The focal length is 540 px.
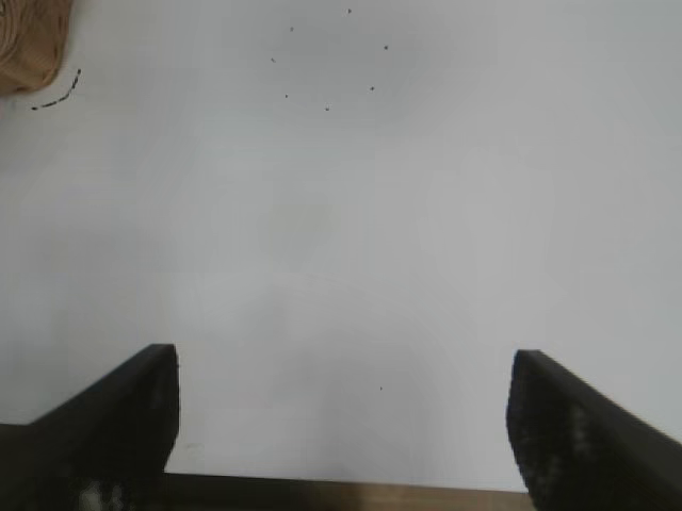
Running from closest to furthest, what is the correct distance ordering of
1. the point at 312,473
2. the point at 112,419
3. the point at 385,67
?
the point at 112,419 < the point at 312,473 < the point at 385,67

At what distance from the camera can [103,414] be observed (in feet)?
0.286

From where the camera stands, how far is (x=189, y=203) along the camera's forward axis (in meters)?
0.391

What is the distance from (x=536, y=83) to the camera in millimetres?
408

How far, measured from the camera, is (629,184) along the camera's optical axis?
384 mm

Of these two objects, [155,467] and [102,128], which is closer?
[155,467]

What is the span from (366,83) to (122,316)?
242mm

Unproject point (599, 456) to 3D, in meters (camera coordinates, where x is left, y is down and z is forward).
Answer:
(-0.039, 0.033, 0.085)

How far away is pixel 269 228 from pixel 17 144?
20.1cm

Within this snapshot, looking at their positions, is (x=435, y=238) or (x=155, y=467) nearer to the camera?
(x=155, y=467)

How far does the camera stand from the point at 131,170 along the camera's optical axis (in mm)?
400

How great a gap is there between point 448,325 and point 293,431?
0.120 metres

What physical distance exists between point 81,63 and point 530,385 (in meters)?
0.430

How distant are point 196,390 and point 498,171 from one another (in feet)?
0.833

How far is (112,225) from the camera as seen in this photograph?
389 millimetres

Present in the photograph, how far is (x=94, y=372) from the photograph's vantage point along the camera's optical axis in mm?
362

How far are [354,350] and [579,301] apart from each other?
0.152 meters

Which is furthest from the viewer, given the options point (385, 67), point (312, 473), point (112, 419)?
point (385, 67)

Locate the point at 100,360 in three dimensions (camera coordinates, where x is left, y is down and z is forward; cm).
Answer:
(16.1, 7.7, 36.3)

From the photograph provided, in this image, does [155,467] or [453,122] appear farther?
[453,122]

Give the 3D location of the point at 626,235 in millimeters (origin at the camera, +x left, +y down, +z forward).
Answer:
(-191, -5, 374)

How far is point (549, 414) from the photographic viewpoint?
102mm

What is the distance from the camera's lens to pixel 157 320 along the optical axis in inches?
14.51
